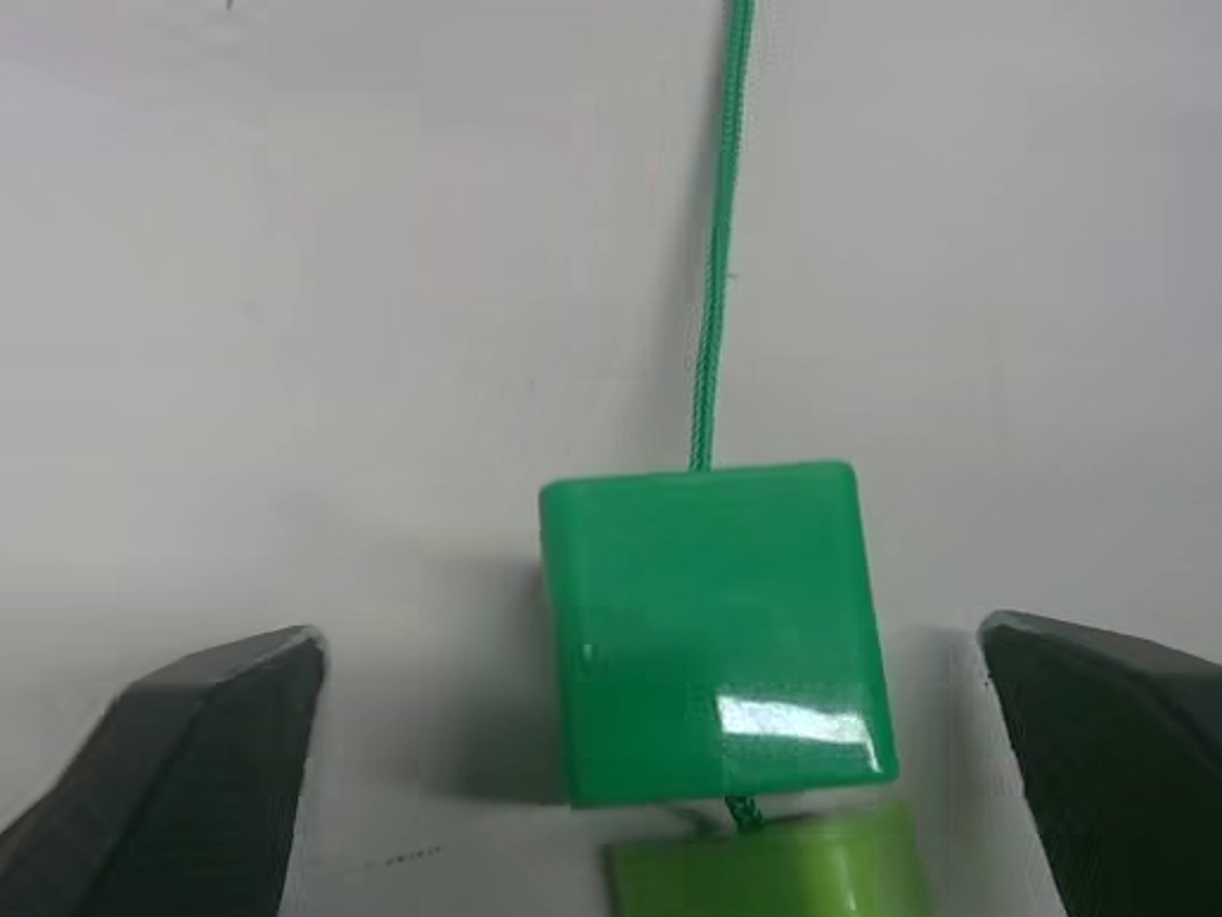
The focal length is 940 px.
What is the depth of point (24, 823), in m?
0.062
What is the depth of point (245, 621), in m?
0.103
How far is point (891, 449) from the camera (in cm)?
10.9
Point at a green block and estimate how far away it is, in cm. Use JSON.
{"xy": [709, 593], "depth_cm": 7.9}
